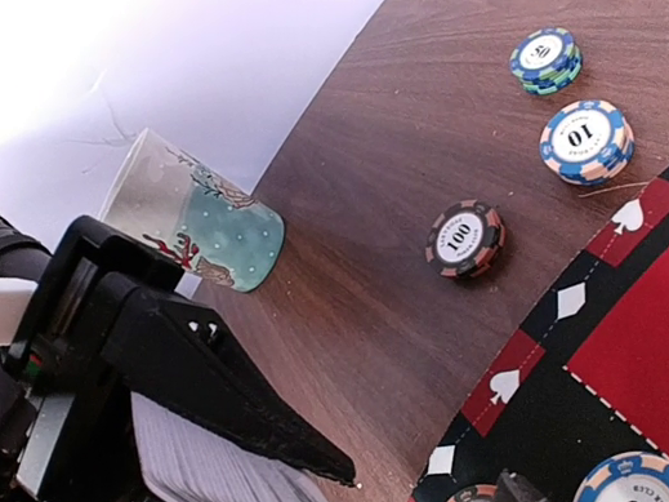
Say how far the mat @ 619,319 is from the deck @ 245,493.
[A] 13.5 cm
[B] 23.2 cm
A
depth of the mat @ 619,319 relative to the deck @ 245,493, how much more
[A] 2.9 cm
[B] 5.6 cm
B
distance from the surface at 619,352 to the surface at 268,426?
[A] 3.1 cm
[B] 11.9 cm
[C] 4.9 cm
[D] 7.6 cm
B
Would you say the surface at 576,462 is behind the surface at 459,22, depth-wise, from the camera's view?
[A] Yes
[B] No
B
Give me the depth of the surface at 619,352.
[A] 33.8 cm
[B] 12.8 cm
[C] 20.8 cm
B
